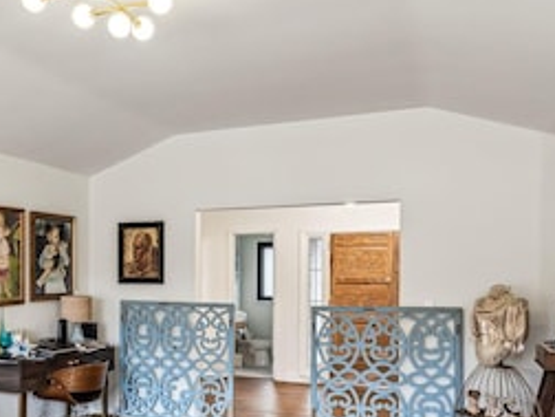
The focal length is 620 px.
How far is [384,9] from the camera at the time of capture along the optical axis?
10.9 ft

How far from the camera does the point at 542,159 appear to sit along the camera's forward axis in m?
5.16

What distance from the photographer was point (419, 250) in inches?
210

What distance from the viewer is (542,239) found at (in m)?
5.10

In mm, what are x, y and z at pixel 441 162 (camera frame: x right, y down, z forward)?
(1267, -324, 5364)

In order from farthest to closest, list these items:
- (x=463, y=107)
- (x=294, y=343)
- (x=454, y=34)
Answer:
(x=294, y=343), (x=463, y=107), (x=454, y=34)

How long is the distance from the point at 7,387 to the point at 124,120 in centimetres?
239

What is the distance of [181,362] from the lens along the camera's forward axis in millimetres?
5661

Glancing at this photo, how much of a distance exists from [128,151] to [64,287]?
4.80 ft

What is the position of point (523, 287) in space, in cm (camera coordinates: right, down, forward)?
(185, 65, 510)

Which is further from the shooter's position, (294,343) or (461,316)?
(294,343)

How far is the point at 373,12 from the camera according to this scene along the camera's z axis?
336 cm

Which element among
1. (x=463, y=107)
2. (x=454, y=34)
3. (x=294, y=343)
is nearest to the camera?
(x=454, y=34)

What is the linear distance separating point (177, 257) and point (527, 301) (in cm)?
299

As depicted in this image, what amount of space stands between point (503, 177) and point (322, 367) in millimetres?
2052

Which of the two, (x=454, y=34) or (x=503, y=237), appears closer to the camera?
(x=454, y=34)

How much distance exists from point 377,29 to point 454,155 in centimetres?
202

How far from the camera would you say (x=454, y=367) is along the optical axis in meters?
5.05

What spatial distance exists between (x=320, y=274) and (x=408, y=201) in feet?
11.0

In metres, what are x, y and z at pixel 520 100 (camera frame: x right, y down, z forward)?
(1.51, -0.64, 4.43)

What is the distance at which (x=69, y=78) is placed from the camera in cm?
419

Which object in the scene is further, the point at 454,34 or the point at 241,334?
the point at 241,334

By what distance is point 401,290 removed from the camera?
5.30 m
